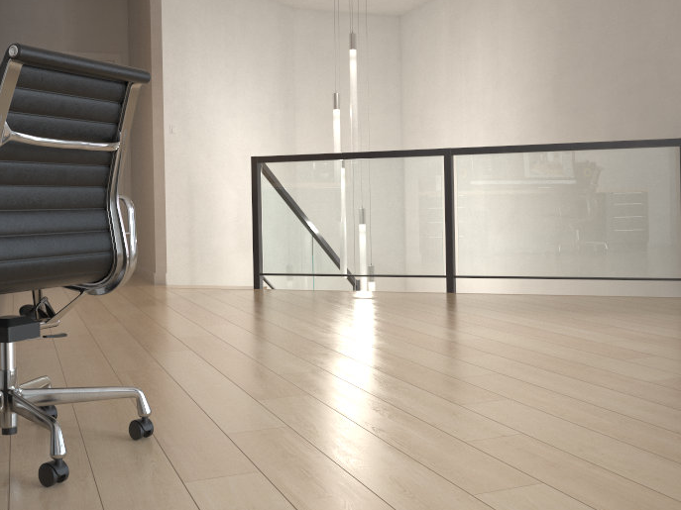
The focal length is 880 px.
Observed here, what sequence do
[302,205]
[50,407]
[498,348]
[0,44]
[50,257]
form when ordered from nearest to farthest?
[50,257] → [50,407] → [498,348] → [302,205] → [0,44]

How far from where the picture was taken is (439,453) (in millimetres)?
2205

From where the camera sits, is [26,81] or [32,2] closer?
[26,81]

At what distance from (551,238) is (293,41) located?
4477mm

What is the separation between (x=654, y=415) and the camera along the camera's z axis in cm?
250

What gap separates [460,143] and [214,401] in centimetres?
591

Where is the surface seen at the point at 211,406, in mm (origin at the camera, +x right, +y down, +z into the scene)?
(-400, 472, 2814)

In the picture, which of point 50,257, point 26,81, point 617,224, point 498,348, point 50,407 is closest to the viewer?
point 26,81

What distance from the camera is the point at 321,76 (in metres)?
9.32

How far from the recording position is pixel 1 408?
90.4 inches

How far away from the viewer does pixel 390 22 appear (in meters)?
9.55

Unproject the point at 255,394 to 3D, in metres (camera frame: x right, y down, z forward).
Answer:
(-0.28, 0.46, 2.97)

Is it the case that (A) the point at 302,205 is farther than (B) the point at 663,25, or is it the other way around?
(A) the point at 302,205

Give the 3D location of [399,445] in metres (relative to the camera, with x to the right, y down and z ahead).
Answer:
(0.15, 0.49, 2.29)

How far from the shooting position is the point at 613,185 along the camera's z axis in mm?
5563

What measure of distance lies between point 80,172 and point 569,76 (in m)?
5.09

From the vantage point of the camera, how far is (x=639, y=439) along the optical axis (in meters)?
2.26

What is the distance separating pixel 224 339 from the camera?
166 inches

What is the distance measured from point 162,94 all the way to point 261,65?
1635 millimetres

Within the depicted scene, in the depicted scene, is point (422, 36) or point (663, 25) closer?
point (663, 25)

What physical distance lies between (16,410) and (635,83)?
16.0 ft

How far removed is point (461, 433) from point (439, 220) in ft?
12.4

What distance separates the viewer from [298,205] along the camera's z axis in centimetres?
654
